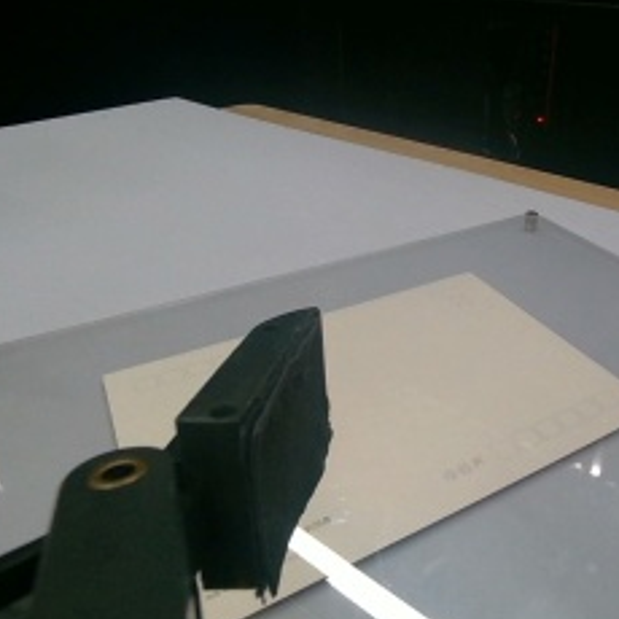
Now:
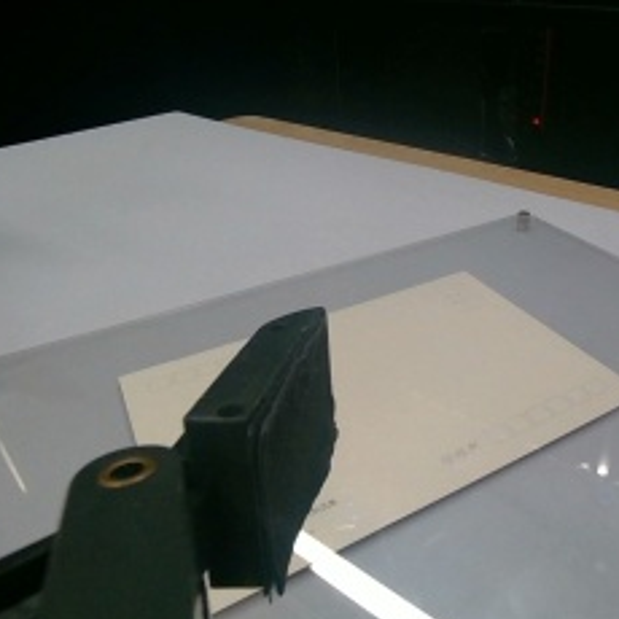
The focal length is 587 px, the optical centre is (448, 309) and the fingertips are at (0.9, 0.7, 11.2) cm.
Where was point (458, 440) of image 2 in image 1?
[463, 450]
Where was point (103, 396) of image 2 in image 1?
[85, 395]
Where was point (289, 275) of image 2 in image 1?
[284, 273]
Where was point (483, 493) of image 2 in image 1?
[490, 512]
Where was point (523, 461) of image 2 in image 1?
[532, 479]
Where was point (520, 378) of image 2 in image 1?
[528, 387]
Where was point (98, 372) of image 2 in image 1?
[80, 369]
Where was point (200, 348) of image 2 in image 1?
[188, 347]
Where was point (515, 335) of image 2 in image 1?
[522, 341]
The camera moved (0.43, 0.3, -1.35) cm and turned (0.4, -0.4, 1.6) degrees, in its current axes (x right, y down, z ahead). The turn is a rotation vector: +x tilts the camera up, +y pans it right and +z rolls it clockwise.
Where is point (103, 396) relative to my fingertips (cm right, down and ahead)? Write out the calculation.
Match in image 1: (85, 395)
Lens distortion: small
With the camera's turn undone = (85, 395) rotated by (-0.4, 0.4, -1.6) degrees = (93, 409)
Parallax in y = 409 - 396 = 13 px
Pixels from centre = 409 - 309 = 100 px
Depth = (focal length * move down - pixels from centre * move ahead) / parallax = (587 * 0.3 - 100 * (-1.35)) / 13 = (176.1 - (-135)) / 13 = 311.1 / 13 = 23.9 cm
Right of the camera: about -14.2 cm
Down from the camera: about 3.6 cm
Offset = (right, down, depth) - fingertips = (-14.2, 3.6, 23.9) - (0.9, 0.7, 11.2) = (-15.1, 2.9, 12.7) cm
Between the fingers? no
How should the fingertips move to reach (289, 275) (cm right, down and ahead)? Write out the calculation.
Match in image 1: (284, 273)
Lens distortion: small
With the camera's turn undone = (284, 273) rotated by (-0.4, 0.4, -1.6) degrees = (288, 282)
Parallax in y = 282 - 275 = 7 px, too small to triangulate
Estimated depth: about 34.1 cm
Right of the camera = (x - centre x) * depth / focal length = (289 - 448) * 34.1 / 587 = -9.2 cm
Down from the camera = (y - centre y) * depth / focal length = (275 - 309) * 34.1 / 587 = -2.0 cm
Offset = (right, down, depth) - fingertips = (-9.2, -2.0, 34.1) - (0.9, 0.7, 11.2) = (-10.1, -2.7, 22.9) cm
Between the fingers? no
